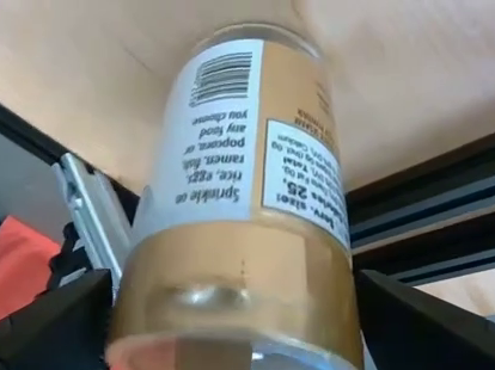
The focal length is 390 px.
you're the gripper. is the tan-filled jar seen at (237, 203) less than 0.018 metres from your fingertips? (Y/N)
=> N
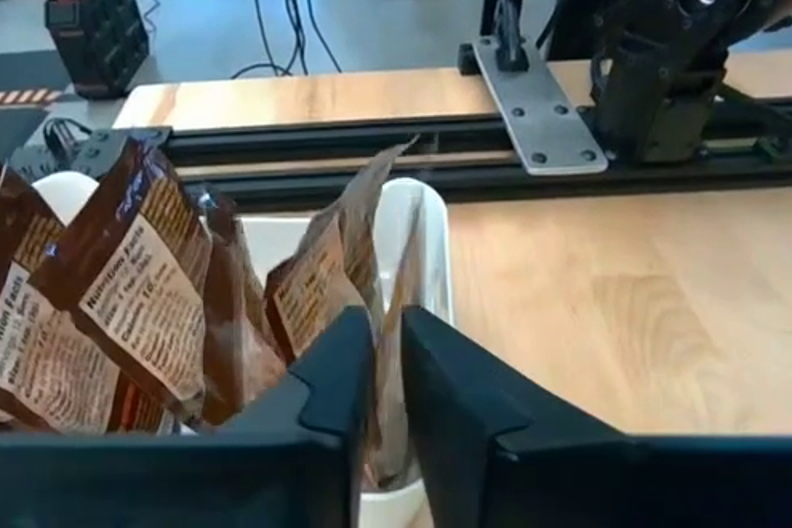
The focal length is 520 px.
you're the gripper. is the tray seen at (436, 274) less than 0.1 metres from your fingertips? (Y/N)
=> Y
